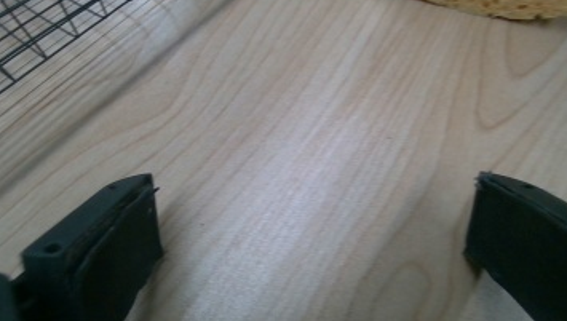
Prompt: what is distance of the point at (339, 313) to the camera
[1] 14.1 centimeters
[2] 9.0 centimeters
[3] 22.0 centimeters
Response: 2

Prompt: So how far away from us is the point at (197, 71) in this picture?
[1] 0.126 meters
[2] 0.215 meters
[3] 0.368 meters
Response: 1

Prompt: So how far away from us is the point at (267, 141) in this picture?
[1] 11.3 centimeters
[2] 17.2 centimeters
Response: 1

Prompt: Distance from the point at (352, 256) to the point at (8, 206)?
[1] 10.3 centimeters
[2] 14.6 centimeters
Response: 1

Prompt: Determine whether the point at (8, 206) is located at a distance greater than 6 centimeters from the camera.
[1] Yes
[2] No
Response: 1

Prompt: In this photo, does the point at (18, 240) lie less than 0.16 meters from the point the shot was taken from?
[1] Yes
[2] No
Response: 1

